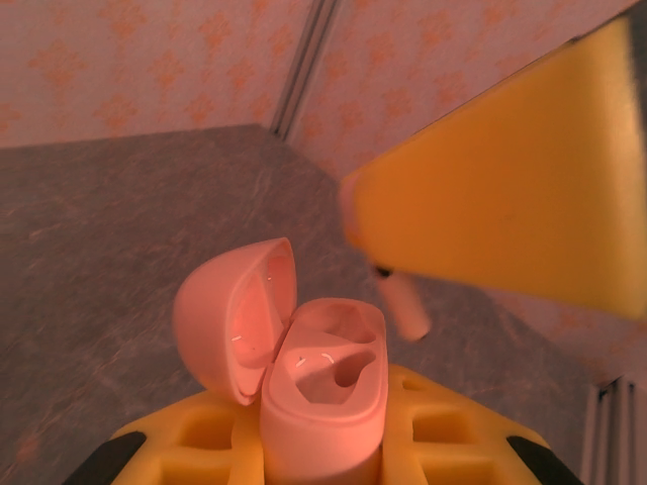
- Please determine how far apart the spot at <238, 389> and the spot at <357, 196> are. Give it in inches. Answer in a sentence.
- The spot at <238, 389> and the spot at <357, 196> are 1.4 in apart.
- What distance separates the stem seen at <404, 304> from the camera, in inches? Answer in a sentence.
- The depth of the stem seen at <404, 304> is 2.9 in.
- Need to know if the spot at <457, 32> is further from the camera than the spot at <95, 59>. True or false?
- True.
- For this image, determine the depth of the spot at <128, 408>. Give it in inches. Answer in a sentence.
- The spot at <128, 408> is at a depth of 11.8 in.
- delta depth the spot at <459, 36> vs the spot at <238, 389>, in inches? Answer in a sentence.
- The additional distance from the camera to the spot at <459, 36>, beyond the spot at <238, 389>, is 20.9 in.
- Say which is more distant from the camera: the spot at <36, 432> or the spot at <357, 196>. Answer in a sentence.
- Depth comparison of the spot at <36, 432> and the spot at <357, 196>: the farther is the spot at <36, 432>.
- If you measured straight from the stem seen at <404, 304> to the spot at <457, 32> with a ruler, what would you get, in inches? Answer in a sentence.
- The distance of the stem seen at <404, 304> from the spot at <457, 32> is about 25.4 in.
